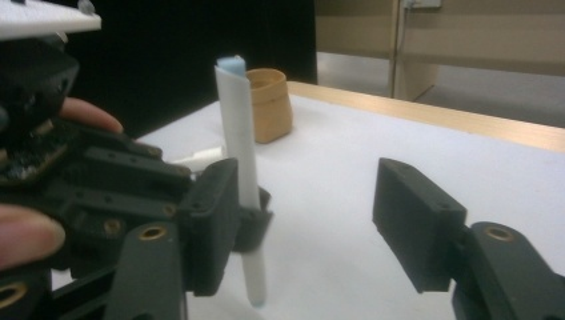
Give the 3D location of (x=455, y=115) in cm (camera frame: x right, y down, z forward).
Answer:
(25.2, -6.5, 42.0)

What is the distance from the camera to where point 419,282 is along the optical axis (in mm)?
76

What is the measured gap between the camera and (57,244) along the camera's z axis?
3.95 inches

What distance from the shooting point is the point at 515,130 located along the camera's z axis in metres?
0.37

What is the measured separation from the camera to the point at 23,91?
4.28 inches

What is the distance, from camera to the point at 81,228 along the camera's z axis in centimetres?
10.4

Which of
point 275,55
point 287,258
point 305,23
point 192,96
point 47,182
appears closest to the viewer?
point 47,182

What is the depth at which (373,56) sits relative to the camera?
171.8cm

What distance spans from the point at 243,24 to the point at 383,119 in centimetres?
66.3

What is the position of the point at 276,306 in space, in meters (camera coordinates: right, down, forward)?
(-0.004, 0.102, 0.202)

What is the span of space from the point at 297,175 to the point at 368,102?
0.25 meters

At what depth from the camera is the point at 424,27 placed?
57.00 inches

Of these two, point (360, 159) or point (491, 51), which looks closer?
point (360, 159)

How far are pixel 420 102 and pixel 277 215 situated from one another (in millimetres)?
1924

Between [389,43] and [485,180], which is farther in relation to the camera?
[389,43]

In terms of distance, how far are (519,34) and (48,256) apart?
164.2 cm

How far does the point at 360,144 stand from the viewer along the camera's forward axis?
1.165 ft
